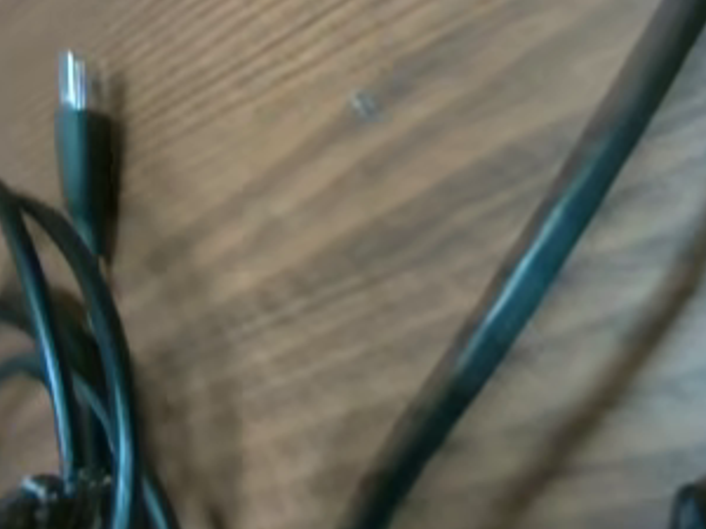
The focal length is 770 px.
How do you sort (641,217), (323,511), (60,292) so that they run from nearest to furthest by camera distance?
(641,217) < (323,511) < (60,292)

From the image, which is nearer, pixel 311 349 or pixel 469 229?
pixel 469 229

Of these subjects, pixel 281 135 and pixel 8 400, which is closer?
pixel 281 135

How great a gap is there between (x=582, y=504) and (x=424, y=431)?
2.8 cm

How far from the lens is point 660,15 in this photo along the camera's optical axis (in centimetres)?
10.7

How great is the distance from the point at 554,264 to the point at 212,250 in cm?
8.1

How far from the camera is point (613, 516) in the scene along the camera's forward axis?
4.12 inches

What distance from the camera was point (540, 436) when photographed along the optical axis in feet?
0.371

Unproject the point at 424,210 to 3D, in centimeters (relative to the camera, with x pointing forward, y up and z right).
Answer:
(13.1, 0.9, 1.2)

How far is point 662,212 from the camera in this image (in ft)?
0.342

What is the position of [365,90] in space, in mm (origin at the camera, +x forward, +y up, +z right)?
(143, 33, 3)

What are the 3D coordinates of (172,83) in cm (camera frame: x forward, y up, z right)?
(18.4, 4.4, -4.3)

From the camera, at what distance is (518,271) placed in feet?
0.387

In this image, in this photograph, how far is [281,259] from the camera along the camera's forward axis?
0.153m

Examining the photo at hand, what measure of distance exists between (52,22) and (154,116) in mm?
67

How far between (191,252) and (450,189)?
0.069m

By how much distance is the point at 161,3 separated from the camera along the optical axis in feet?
0.627

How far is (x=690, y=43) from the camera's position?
0.104m

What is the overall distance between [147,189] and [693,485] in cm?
13.8

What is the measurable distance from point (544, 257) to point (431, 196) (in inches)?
0.95

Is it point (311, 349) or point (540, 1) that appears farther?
point (311, 349)

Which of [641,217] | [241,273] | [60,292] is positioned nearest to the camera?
[641,217]

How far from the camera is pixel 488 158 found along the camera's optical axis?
0.124m
